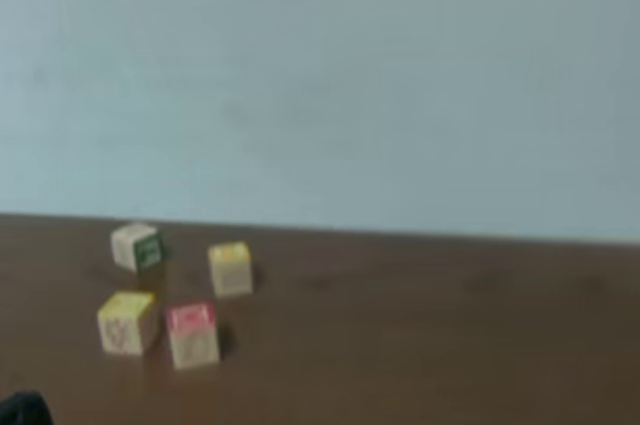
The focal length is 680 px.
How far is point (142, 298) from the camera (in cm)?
47.9
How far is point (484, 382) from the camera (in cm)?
43.8
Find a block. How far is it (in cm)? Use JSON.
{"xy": [128, 315], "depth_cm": 46.1}
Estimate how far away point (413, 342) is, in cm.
47.9
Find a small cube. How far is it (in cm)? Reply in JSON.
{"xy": [194, 330], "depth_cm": 44.8}
